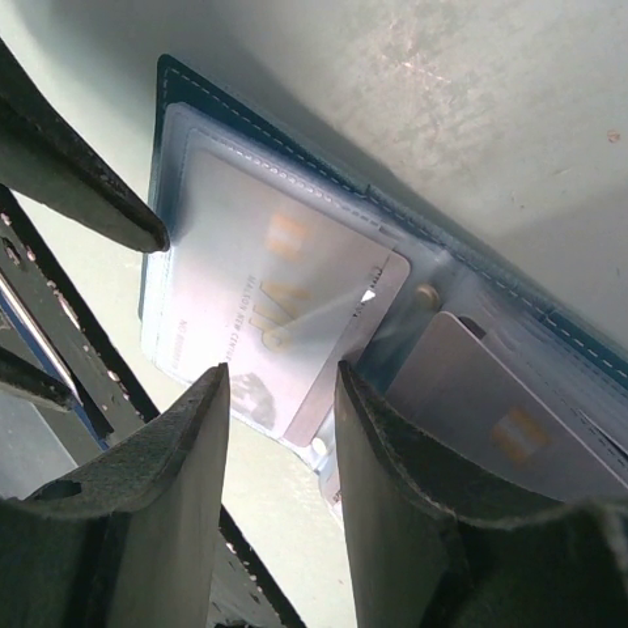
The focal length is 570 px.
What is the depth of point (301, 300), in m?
0.135
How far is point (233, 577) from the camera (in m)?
0.289
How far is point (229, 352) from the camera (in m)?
0.162
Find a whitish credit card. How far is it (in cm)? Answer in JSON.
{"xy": [264, 268], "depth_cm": 13.4}
